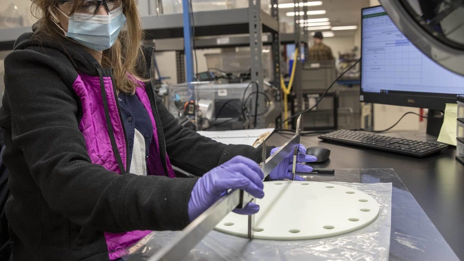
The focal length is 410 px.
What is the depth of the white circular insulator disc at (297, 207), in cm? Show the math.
Edges: (225, 215), (377, 215)
Real size ~ 27.4 cm
Size in pixels = 377 - 225 = 152 px
Distance from the camera = focal length * real size / size in pixels = 410 * 27.4 / 152 = 73.9 cm
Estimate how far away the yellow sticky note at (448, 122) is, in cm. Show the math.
Edges: (447, 103), (447, 144)
Real size ~ 13.7 cm
Size in pixels = 144 - 103 = 41 px
Distance from the camera = focal length * real size / size in pixels = 410 * 13.7 / 41 = 137.0 cm
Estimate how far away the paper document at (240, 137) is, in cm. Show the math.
Edges: (197, 132), (274, 129)
Real size ~ 28.9 cm
Size in pixels = sqrt((274 - 197)**2 + (132 - 129)**2) = 77 px
Distance from the camera = focal length * real size / size in pixels = 410 * 28.9 / 77 = 153.9 cm
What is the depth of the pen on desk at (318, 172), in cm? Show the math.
Edges: (302, 172), (334, 173)
Real size ~ 8.5 cm
Size in pixels = sqrt((334 - 302)**2 + (173 - 172)**2) = 32 px
Distance from the camera = focal length * real size / size in pixels = 410 * 8.5 / 32 = 108.9 cm
